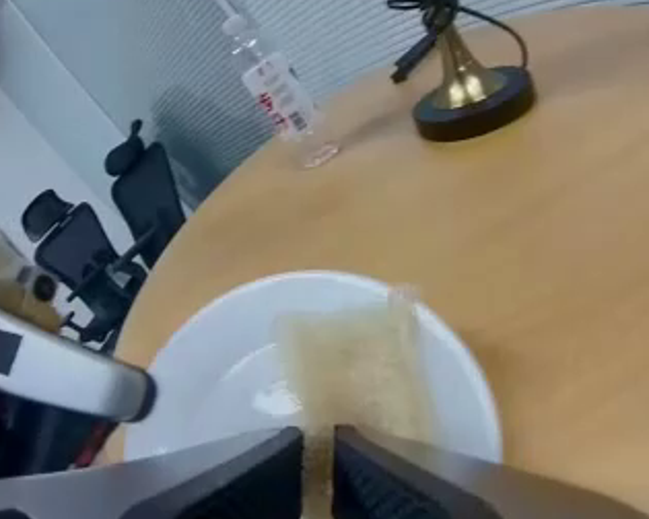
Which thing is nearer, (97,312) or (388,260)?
(388,260)

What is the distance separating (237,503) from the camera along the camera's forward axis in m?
0.07

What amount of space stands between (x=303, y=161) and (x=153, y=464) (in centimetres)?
43.6

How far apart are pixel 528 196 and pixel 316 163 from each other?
315mm

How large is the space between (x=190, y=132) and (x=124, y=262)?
0.77 m

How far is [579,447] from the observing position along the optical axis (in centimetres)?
8.4

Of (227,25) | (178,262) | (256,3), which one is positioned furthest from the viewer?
(256,3)

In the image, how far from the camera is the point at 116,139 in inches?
64.81

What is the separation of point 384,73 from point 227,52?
2.192ft

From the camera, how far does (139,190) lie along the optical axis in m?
1.37

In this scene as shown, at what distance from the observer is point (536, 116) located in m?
0.24

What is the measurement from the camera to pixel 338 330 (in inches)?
4.67

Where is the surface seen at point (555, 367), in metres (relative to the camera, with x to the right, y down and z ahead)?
(0.099, 0.045, 0.111)

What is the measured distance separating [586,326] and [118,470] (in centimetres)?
17.7

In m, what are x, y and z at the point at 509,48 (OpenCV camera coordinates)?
(0.295, -0.341, 0.407)

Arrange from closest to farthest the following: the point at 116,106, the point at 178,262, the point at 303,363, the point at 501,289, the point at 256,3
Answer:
the point at 303,363 → the point at 501,289 → the point at 178,262 → the point at 256,3 → the point at 116,106

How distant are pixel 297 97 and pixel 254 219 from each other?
0.18 meters

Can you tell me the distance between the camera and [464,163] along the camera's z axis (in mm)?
252

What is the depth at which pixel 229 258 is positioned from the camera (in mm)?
388

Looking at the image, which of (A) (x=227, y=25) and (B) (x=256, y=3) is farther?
(B) (x=256, y=3)

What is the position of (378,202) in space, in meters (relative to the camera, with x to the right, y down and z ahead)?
(0.050, -0.053, 0.285)

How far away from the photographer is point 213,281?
36.9cm

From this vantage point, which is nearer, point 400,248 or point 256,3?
point 400,248
